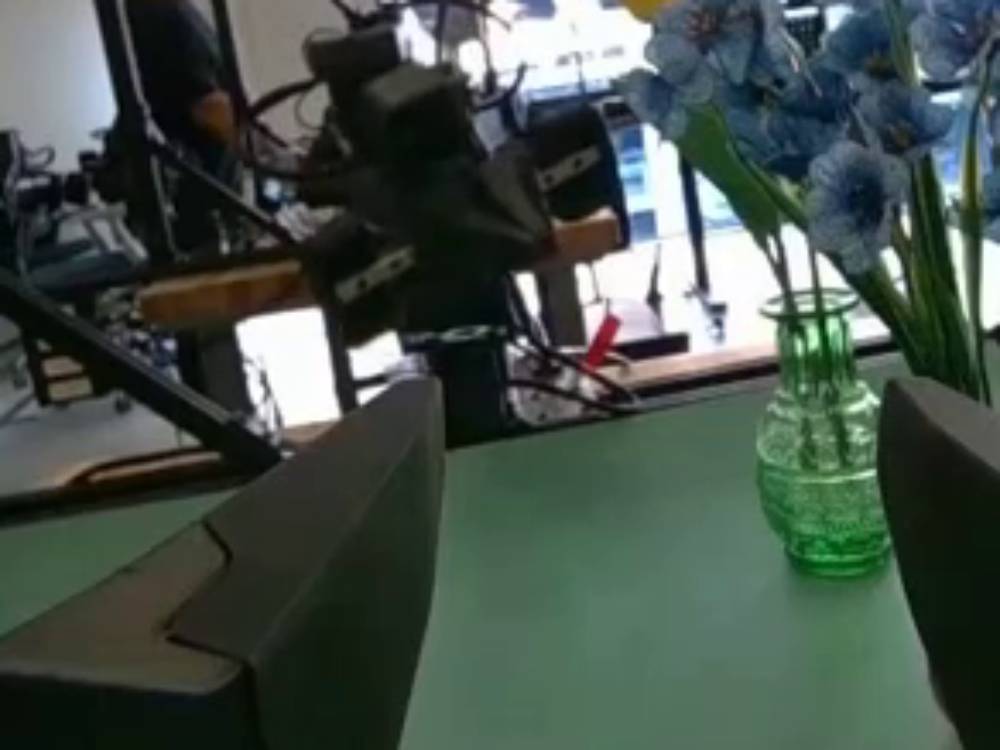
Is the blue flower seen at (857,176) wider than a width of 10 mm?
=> Yes
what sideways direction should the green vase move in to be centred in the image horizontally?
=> left
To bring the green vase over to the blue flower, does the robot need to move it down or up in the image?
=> up
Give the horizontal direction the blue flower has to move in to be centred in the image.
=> left
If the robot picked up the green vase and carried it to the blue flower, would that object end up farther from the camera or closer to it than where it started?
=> closer
